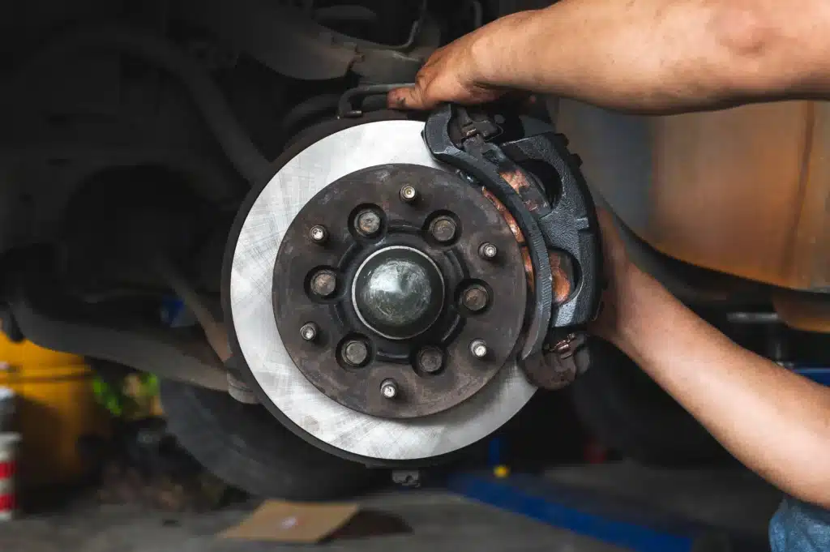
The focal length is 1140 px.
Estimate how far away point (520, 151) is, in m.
0.847
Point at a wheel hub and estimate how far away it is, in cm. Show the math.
Pixel: (400, 290)
Opposite edges: (387, 166), (409, 417)
Size in the image = √((409 − 387)² + (417 − 166)²) = 252 px
Actual size ≈ 18.9 cm
Depth = focal length × actual size / size in the image = 1140 × 18.9 / 252 = 85.5 cm
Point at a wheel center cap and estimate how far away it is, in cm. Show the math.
Pixel: (399, 292)
Opposite edges: (386, 247), (410, 337)
Size in the image = √((410 − 386)² + (337 − 247)²) = 93 px
Actual size ≈ 6.7 cm
Depth = focal length × actual size / size in the image = 1140 × 6.7 / 93 = 82.1 cm
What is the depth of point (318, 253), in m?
0.860
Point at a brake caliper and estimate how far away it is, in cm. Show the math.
Pixel: (535, 227)
Opposite edges: (483, 109), (585, 369)
Size in the image = √((585 − 483)² + (369 − 109)²) = 279 px
Actual size ≈ 20.4 cm
Depth = focal length × actual size / size in the image = 1140 × 20.4 / 279 = 83.4 cm
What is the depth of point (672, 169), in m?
1.224
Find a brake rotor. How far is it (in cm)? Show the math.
Pixel: (351, 275)
Opposite edges: (316, 143), (436, 454)
Size in the image = √((436 − 316)² + (454 − 143)²) = 333 px
Actual size ≈ 25.1 cm
Depth = focal length × actual size / size in the image = 1140 × 25.1 / 333 = 85.9 cm
